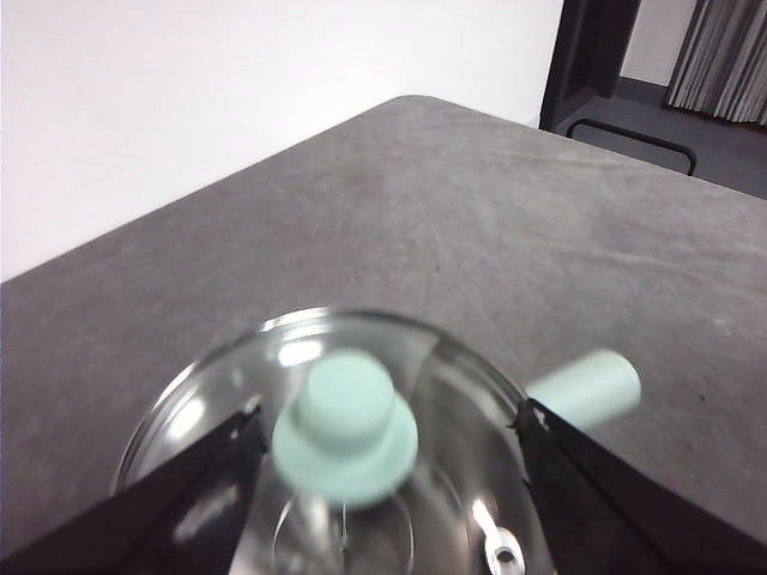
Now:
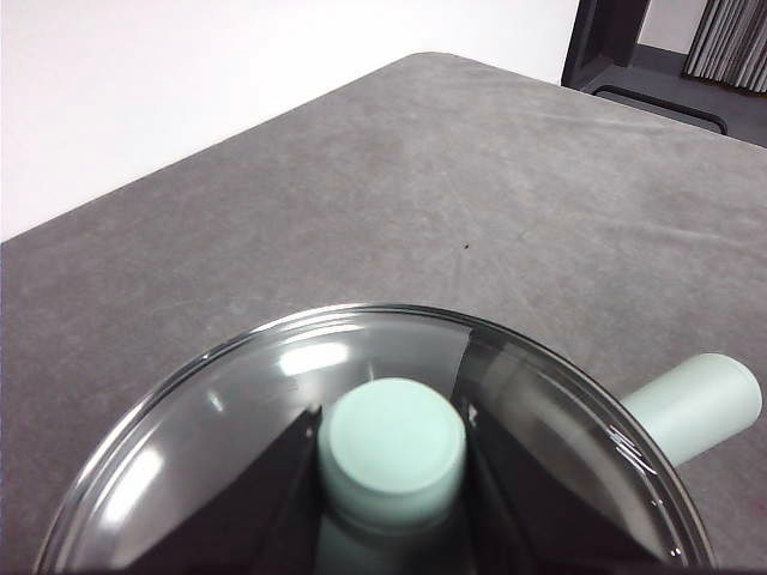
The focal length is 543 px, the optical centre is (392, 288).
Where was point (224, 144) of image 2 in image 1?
[227, 180]
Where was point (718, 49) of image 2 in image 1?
[697, 81]
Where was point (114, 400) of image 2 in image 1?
[137, 397]
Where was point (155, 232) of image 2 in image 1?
[168, 258]
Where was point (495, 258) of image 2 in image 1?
[461, 278]
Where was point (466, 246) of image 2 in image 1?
[437, 268]
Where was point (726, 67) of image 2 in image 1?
[705, 98]
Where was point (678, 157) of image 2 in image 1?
[628, 190]
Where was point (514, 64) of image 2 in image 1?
[493, 101]
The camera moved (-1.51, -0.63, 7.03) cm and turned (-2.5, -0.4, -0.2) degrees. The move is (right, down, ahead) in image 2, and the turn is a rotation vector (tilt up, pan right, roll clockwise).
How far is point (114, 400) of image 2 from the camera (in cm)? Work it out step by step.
Same point in image 1: (137, 397)
Lens distortion: small
With the camera's turn undone = (137, 397) rotated by (2.5, 0.4, 0.2) degrees = (143, 371)
Disparity in x = 143 − 114 = 29 px
Pixels from centre = 143 − 392 = -249 px
Depth = (focal length × move right − pixels from centre × move ahead) / disparity = (543 × (-1.51) − (-249) × 7.03) / 29 = (-819.93 − (-1750.47)) / 29 = 930.54 / 29 = 32.1 cm
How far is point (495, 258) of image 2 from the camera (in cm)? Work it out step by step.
Same point in image 1: (461, 278)
Lens distortion: small
With the camera's turn undone = (461, 278) rotated by (2.5, 0.4, 0.2) degrees = (465, 254)
Disparity in x = 465 − 495 = -30 px
Pixels from centre = 465 − 392 = 73 px
Depth = (focal length × move right − pixels from centre × move ahead) / disparity = (543 × (-1.51) − 73 × 7.03) / (-30) = (-819.93 − 513.19) / (-30) = -1333.12 / (-30) = 44.4 cm
